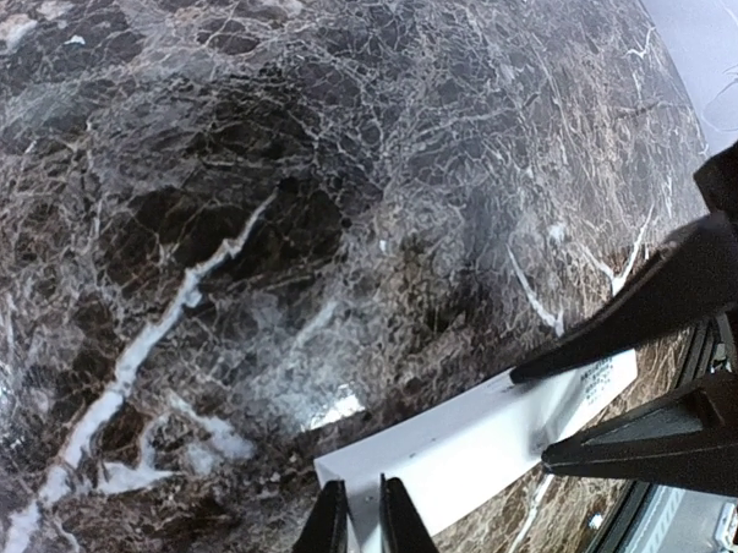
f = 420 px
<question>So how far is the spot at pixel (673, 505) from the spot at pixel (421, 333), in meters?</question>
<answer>Approximately 0.318 meters</answer>
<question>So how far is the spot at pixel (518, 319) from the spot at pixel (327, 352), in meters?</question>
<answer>Approximately 0.084 meters</answer>
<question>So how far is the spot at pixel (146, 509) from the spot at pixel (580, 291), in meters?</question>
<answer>Approximately 0.199 meters</answer>
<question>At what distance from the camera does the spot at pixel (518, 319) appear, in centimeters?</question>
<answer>Approximately 16.2 centimeters</answer>
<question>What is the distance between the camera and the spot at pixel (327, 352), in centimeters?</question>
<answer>Approximately 11.9 centimeters</answer>
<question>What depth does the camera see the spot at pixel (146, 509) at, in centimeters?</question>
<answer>Approximately 8.8 centimeters</answer>
